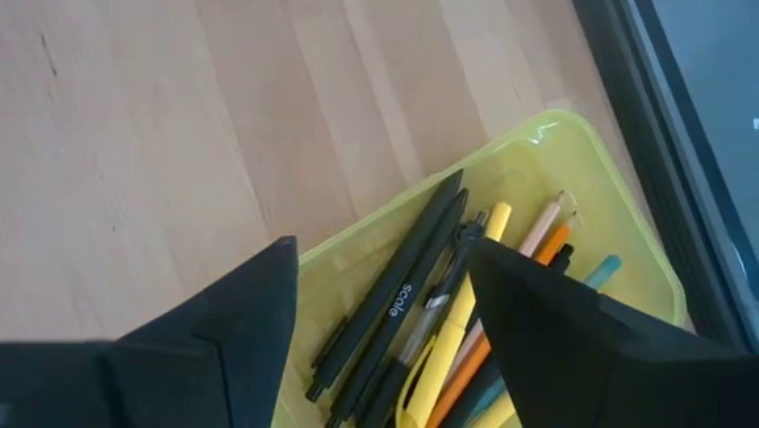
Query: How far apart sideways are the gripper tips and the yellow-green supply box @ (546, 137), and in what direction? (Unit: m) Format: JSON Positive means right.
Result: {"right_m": 0.116}
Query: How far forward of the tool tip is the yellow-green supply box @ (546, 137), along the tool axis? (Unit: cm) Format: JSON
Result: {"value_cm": 15.6}
